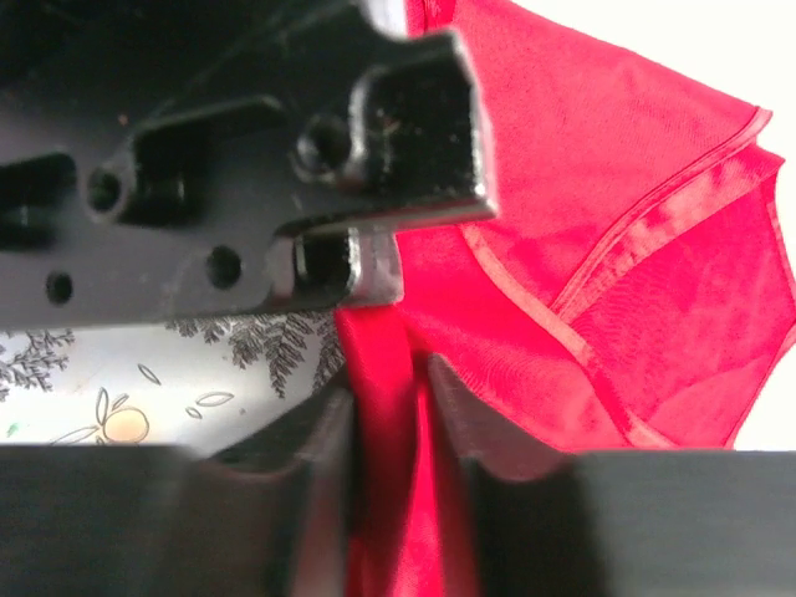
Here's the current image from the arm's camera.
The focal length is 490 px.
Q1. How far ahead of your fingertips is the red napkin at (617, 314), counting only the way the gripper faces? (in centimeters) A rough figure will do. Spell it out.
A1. Six centimetres

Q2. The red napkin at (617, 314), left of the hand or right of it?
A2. Right

